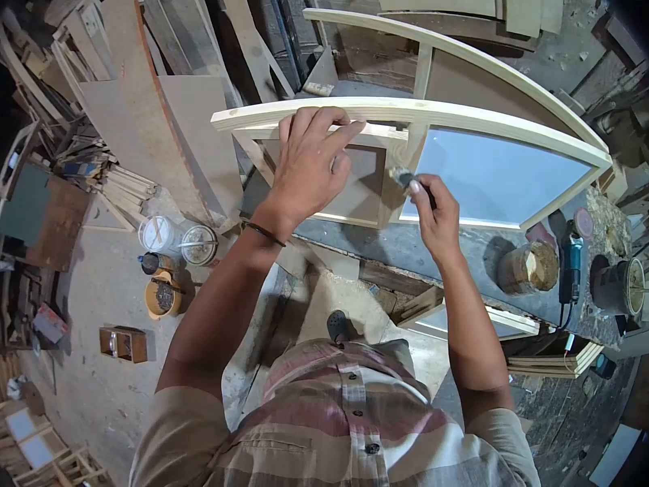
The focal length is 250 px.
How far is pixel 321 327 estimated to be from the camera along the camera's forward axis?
1276 mm

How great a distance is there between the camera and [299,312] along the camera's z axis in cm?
132.3

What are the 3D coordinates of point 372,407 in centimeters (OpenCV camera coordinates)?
(6.1, 19.7, 25.5)

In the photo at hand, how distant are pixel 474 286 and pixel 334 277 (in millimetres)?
1051

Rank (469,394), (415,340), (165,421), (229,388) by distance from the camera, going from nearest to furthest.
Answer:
(165,421) < (469,394) < (229,388) < (415,340)

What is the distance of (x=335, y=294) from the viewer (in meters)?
1.34

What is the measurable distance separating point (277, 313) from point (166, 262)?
0.66m

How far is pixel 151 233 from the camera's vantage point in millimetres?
991

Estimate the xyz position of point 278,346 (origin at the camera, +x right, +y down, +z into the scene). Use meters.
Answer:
(-0.240, 0.548, 1.257)

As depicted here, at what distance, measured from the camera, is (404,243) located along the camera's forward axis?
60.9 centimetres

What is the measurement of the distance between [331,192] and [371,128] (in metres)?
0.10

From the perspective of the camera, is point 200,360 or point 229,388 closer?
point 200,360

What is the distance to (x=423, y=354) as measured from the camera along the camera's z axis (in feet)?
3.84

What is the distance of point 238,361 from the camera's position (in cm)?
106.0

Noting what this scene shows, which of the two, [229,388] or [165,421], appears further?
[229,388]

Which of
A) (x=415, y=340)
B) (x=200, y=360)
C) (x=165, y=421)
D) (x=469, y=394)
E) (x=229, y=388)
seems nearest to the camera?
(x=165, y=421)

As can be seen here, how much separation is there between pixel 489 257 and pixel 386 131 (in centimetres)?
49.1

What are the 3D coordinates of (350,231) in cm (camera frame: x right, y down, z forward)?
(6.6, -3.1, 63.4)

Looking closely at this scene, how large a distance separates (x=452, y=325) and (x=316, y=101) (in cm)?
36.1

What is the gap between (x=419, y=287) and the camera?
1082mm

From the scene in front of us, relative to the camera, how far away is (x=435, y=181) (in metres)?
0.31

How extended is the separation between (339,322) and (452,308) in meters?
0.99
